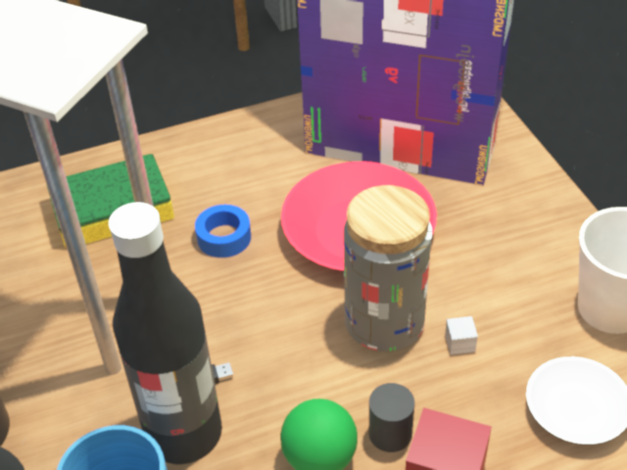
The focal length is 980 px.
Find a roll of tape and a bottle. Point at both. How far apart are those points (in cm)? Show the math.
Roll of tape: pixel (227, 242), depth ≈ 86.6 cm
Bottle: pixel (163, 342), depth ≈ 63.2 cm
Gap in the image plane ≈ 6.6 cm
Depth gap = 86.6 - 63.2 = 23.4 cm
Distance = √(gap in the image plane² + depth gap²) = √(6.6² + 23.4²) = 24.3 cm
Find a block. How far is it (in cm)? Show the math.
Location: (460, 335)
Opposite edges: (459, 318), (463, 352)
Span in pixels = √((463 - 459)² + (352 - 318)²) = 34 px
True span ≈ 2.8 cm
Depth = focal length × true span / span in pixels = 980 × 2.8 / 34 = 80.7 cm
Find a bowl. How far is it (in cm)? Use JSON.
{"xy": [578, 399], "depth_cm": 75.7}
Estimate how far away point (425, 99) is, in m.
0.879
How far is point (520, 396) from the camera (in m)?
0.766
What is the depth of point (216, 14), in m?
2.530
